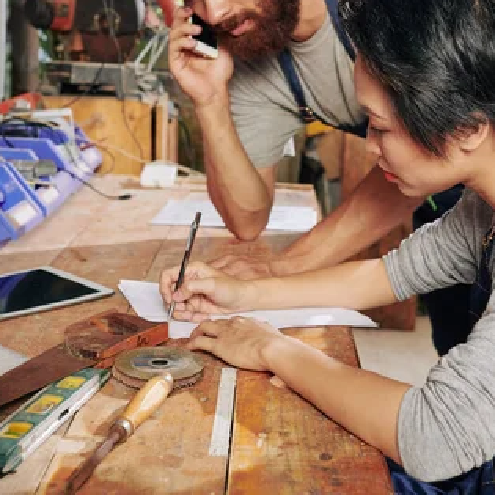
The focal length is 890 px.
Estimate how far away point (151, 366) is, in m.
1.260
